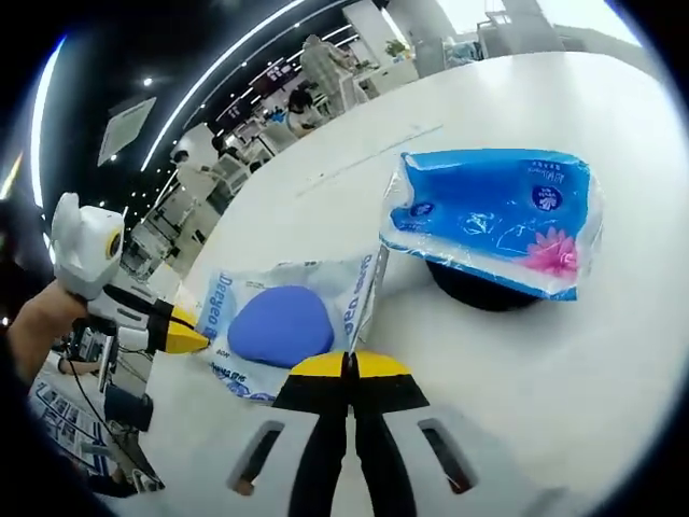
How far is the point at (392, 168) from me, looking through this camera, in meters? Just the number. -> 0.291
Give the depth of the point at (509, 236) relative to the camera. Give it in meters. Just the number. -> 0.101
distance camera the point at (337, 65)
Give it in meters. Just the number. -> 1.850
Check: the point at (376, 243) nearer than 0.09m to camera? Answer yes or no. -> No.
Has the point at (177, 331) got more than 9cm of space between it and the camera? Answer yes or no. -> Yes.
